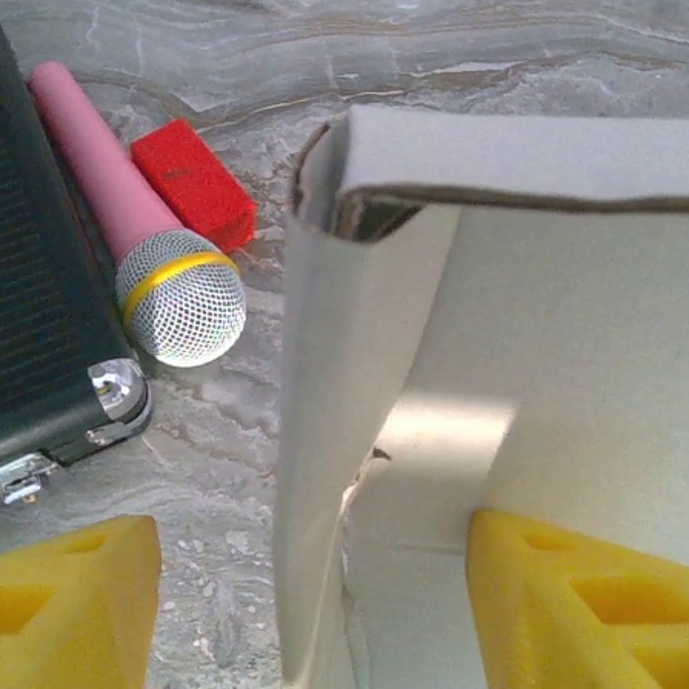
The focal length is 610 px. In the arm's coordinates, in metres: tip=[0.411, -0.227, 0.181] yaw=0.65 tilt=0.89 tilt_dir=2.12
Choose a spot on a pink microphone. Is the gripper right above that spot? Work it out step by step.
Pink microphone: at (148, 245)
Spot straight below the gripper: (264, 582)
Offset right in the picture ≈ -0.051 m
Offset up in the picture ≈ 0.122 m
Picture right, in the arm's axes = (cos(yaw), sin(yaw)) = (cos(0.65), sin(0.65)) = (0.796, 0.605)
Picture up, in the arm's axes = (-sin(yaw), cos(yaw)) = (-0.605, 0.796)
Move = offset right × picture right + offset up × picture up = -0.051 × (0.796, 0.605) + 0.122 × (-0.605, 0.796) = (-0.114, 0.066) m
Target = tip + move = (0.411, -0.227) + (-0.114, 0.066) = (0.297, -0.161) m
Distance to move = √((-0.114)² + 0.066²) = 0.132 m
Lined up (within 0.02 m)? 0.132 ≥ 0.02, so no
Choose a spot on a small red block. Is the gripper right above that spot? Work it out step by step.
Small red block: at (194, 182)
Spot straight below the gripper: (264, 582)
Offset right in the picture ≈ -0.037 m
Offset up in the picture ≈ 0.165 m
Picture right, in the arm's axes = (cos(yaw), sin(yaw)) = (cos(0.65), sin(0.65)) = (0.796, 0.605)
Picture up, in the arm's axes = (-sin(yaw), cos(yaw)) = (-0.605, 0.796)
Move = offset right × picture right + offset up × picture up = -0.037 × (0.796, 0.605) + 0.165 × (-0.605, 0.796) = (-0.129, 0.109) m
Target = tip + move = (0.411, -0.227) + (-0.129, 0.109) = (0.282, -0.118) m
Distance to move = √((-0.129)² + 0.109²) = 0.169 m
Lined up (within 0.02 m)? 0.169 ≥ 0.02, so no
